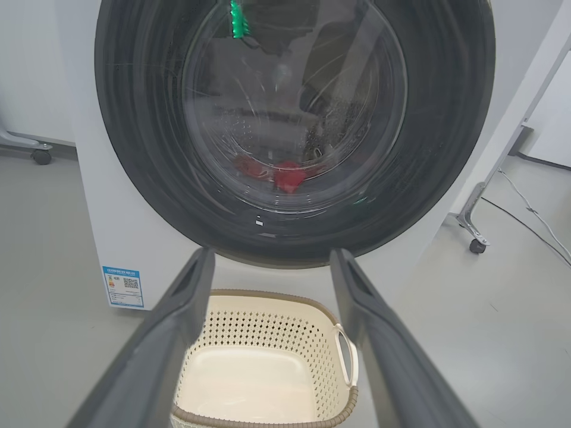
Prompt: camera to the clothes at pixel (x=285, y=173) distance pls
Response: 0.504 m

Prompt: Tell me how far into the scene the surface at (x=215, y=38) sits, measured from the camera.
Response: 0.366 m

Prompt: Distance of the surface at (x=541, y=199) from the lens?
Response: 1.894 m

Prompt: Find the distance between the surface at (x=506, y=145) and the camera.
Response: 1.063 m

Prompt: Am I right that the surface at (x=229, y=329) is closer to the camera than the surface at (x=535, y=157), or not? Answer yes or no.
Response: yes

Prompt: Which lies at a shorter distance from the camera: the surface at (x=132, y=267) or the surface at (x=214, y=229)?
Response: the surface at (x=214, y=229)

